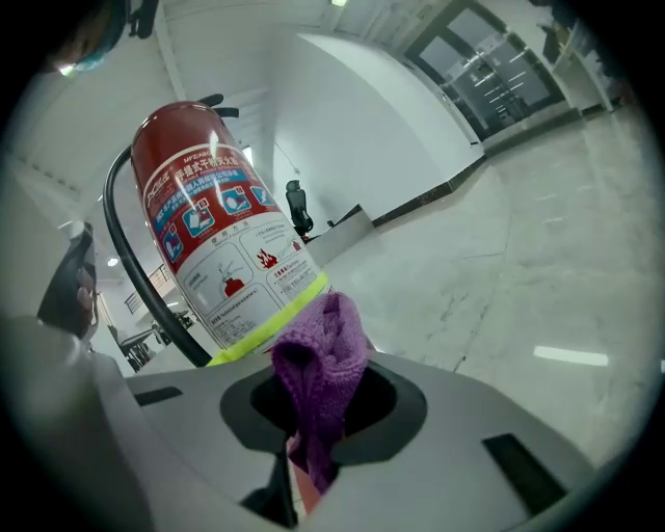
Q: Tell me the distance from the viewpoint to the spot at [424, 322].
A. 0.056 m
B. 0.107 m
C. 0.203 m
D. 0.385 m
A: C
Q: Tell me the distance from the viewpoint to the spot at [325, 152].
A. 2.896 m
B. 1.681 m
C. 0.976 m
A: B
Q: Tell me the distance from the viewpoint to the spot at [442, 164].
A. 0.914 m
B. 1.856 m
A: A
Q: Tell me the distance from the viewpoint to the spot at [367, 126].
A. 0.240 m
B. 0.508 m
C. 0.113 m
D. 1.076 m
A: D
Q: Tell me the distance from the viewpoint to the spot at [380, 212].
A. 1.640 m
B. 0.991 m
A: A
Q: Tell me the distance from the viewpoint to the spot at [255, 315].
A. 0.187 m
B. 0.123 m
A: B
